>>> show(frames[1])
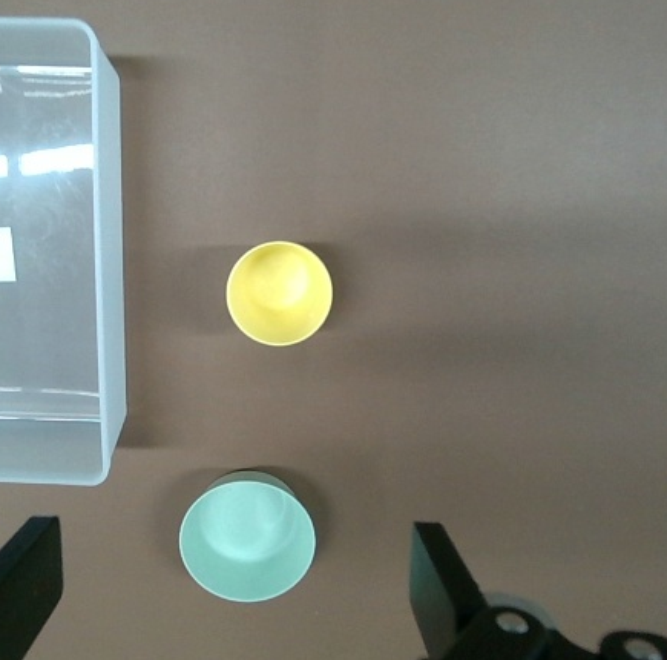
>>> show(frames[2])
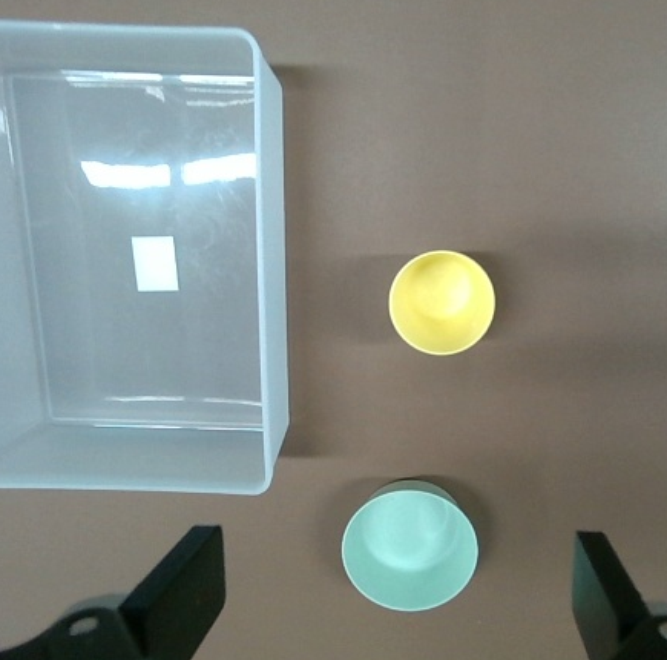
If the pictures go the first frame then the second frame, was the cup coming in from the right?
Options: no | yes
no
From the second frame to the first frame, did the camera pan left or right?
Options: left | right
right
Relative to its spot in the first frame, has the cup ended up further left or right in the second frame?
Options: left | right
right
